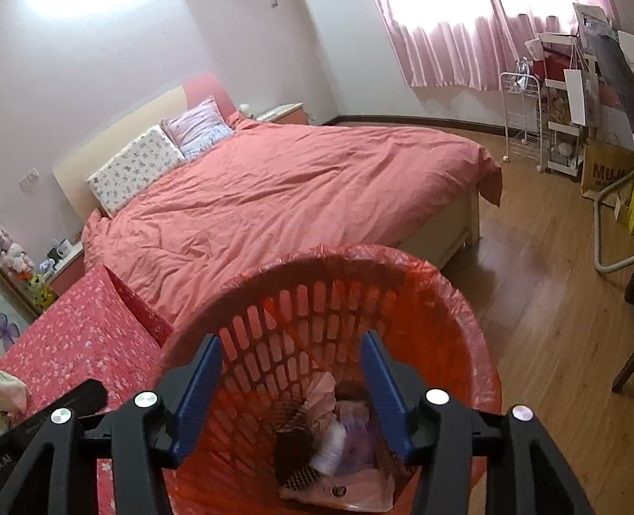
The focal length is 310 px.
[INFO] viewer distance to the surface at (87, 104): 157 centimetres
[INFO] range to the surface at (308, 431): 36 centimetres
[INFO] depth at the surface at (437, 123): 226 centimetres
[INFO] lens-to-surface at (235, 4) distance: 196 centimetres
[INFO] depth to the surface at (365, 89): 257 centimetres
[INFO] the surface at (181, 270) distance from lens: 83 centimetres
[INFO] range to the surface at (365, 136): 122 centimetres
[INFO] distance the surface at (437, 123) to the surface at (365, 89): 78 centimetres
